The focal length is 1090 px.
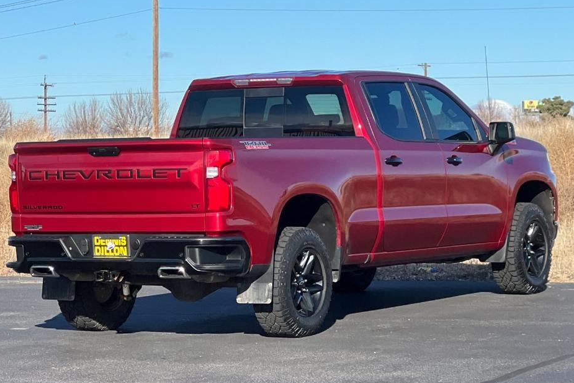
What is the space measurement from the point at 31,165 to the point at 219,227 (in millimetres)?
1625

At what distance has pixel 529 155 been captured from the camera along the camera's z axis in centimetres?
1092

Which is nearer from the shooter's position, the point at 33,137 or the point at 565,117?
the point at 565,117

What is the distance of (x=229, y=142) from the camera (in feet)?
24.6

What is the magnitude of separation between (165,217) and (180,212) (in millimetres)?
116

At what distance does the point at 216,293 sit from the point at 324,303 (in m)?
3.31

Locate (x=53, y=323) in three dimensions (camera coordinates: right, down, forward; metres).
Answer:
(-2.00, 1.13, 9.35)

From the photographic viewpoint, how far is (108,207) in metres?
7.77

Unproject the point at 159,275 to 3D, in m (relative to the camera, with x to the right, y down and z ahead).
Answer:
(-0.88, 0.58, 7.57)

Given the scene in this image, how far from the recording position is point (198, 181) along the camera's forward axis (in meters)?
7.43

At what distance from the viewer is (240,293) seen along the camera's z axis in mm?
7944

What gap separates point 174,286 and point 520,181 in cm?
403

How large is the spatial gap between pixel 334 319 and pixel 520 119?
1048 inches

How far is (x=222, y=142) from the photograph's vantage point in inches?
294

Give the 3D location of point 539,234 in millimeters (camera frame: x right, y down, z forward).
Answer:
(2515, 430, 10924)

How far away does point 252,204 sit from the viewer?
7.71 metres

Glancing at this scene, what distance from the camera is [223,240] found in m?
7.46

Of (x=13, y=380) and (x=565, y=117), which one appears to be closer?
(x=13, y=380)

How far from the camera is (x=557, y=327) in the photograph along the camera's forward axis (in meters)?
8.48

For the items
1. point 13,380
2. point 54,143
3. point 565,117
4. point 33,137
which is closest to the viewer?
point 13,380

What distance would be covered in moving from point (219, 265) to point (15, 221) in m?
1.74

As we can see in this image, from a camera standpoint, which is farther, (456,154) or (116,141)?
(456,154)

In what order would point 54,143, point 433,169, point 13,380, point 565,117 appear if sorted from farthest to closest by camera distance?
point 565,117 → point 433,169 → point 54,143 → point 13,380
